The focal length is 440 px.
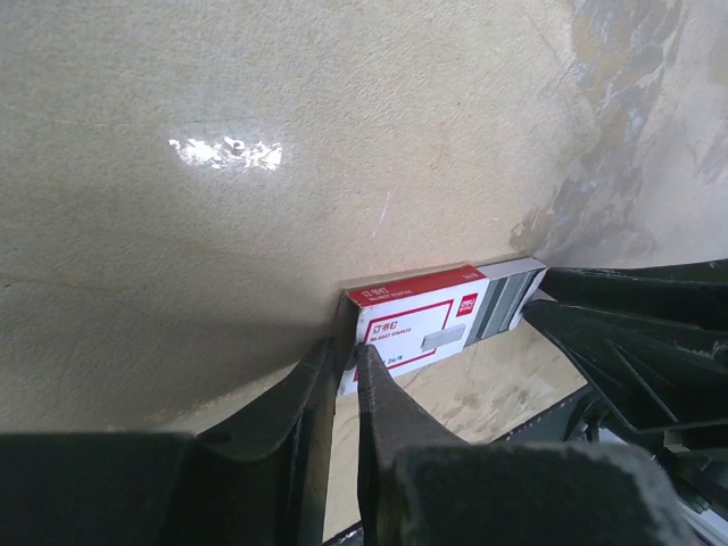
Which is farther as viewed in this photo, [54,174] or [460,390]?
[460,390]

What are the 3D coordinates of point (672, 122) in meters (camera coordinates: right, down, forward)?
(0.167, -0.085, 0.243)

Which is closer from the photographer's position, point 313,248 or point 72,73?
point 72,73

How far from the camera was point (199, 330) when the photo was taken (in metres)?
0.118

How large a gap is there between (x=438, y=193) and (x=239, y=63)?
0.080 metres

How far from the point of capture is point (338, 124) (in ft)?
0.367

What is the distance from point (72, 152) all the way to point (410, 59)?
8.1cm

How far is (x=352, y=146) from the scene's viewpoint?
0.118m

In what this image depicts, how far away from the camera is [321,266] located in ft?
0.438

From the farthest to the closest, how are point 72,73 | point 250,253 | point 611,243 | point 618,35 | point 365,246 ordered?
point 611,243 → point 618,35 → point 365,246 → point 250,253 → point 72,73

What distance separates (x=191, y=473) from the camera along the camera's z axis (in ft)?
0.140

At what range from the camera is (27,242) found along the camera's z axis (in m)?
0.083

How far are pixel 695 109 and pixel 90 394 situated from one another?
1.053 ft

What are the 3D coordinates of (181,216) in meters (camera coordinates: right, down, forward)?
(-0.043, -0.013, 0.099)

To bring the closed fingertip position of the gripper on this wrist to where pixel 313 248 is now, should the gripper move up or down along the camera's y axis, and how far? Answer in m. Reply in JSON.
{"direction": "up", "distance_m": 0.032}

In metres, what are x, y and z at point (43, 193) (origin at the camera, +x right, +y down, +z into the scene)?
(-0.060, -0.015, 0.081)

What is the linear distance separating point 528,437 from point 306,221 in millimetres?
353

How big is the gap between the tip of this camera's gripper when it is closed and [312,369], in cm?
2.8

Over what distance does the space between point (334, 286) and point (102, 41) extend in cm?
8.7

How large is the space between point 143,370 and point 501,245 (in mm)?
146

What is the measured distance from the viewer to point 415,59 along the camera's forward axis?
0.382ft

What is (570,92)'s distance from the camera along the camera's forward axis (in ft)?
0.549

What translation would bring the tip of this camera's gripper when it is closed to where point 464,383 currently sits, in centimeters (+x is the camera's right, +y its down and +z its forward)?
(6.1, 3.6, 10.1)

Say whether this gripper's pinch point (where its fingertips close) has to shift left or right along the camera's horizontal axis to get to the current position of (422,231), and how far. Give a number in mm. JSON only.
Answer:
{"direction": "right", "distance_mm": 26}

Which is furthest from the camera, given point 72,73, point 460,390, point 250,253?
point 460,390

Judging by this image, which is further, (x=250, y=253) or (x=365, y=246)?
(x=365, y=246)

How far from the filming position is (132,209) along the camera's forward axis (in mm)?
92
